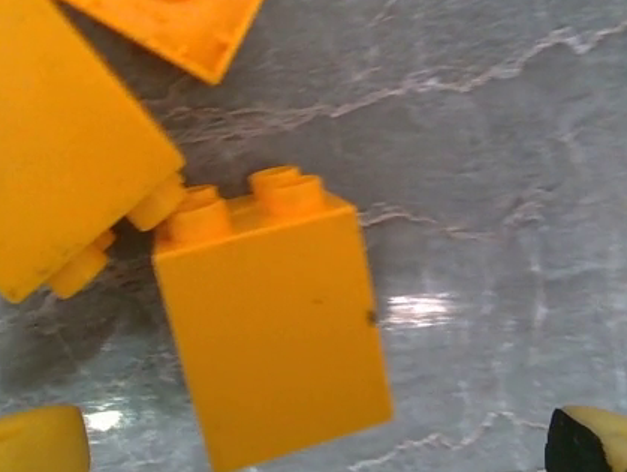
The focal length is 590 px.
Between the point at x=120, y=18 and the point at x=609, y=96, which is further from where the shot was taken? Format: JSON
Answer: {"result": "point at x=609, y=96"}
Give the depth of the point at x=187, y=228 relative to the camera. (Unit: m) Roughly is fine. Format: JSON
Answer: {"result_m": 0.09}
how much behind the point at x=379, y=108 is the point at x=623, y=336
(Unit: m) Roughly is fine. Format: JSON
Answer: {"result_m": 0.03}
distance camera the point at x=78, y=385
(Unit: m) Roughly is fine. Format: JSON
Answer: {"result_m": 0.12}
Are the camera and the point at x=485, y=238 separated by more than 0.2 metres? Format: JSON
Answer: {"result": false}
